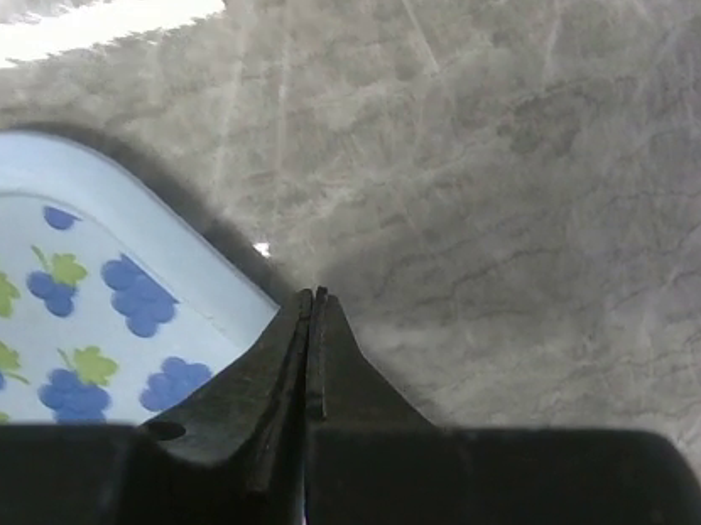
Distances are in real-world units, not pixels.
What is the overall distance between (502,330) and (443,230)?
29 mm

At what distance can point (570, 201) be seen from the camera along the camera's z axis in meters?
0.146

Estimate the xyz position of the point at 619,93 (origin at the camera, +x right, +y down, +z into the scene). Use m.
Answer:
(0.055, -0.035, 0.136)

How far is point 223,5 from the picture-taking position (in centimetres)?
13.4

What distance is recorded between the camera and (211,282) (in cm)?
15.0

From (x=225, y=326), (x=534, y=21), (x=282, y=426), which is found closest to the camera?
(x=282, y=426)

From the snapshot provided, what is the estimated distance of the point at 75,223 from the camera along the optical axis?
148 millimetres

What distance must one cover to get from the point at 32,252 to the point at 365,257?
0.077 m

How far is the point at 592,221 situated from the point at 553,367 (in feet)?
0.124

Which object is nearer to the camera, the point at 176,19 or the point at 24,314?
the point at 176,19

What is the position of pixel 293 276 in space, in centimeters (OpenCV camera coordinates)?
(-1.4, 0.3, 15.8)

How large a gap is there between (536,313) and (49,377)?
0.391ft

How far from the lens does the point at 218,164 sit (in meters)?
0.148

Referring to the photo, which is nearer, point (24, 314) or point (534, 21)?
point (534, 21)

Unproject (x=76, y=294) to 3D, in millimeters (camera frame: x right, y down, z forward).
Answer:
(-64, 7, 154)

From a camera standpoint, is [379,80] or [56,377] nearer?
[379,80]

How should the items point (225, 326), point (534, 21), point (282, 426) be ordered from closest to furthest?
point (282, 426)
point (534, 21)
point (225, 326)

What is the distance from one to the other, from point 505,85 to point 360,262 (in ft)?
0.167

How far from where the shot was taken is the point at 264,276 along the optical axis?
15.9 cm

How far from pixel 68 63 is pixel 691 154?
0.135 m

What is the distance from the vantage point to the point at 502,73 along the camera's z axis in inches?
5.35

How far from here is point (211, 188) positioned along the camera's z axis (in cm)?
15.0

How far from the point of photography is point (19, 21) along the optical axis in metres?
0.137
